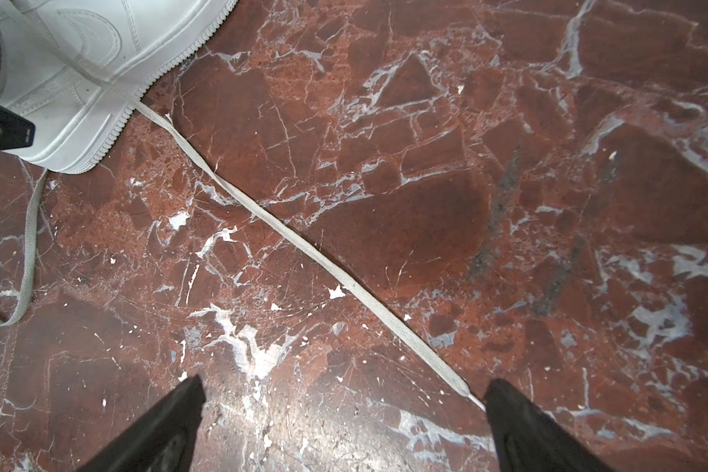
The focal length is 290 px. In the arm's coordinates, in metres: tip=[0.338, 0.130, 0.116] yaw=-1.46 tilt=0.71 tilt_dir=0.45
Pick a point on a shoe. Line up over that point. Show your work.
Shoe: pixel (126, 22)
Going straight down, the gripper lands at: (380, 337)
Error right in the picture ≈ -0.195 m
Error up in the picture ≈ 0.234 m
Picture right, in the arm's axes = (cos(yaw), sin(yaw)) = (cos(-1.46), sin(-1.46)) = (0.111, -0.994)
Picture up, in the arm's axes = (-sin(yaw), cos(yaw)) = (0.994, 0.111)
Move = error right · picture right + error up · picture up = -0.195 · (0.111, -0.994) + 0.234 · (0.994, 0.111) = (0.211, 0.220) m
Goal = tip + move = (0.338, 0.130) + (0.211, 0.220) = (0.549, 0.350) m
Distance to move = √(0.211² + 0.220²) = 0.305 m
Lined up already (within 0.02 m)? 0.305 ≥ 0.02, so no
